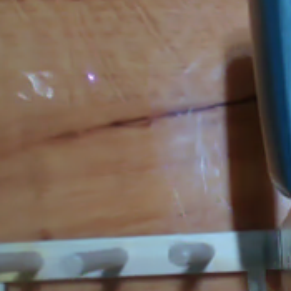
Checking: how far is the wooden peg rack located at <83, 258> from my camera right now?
Estimated at 0.37 metres.
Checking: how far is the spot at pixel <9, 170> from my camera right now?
Estimated at 0.40 metres.
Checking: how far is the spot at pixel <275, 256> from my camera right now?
Estimated at 0.37 metres.
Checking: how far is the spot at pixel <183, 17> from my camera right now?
Estimated at 0.40 metres.
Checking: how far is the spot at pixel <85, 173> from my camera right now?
Estimated at 0.39 metres.
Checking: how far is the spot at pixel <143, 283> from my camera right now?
Estimated at 0.38 metres.
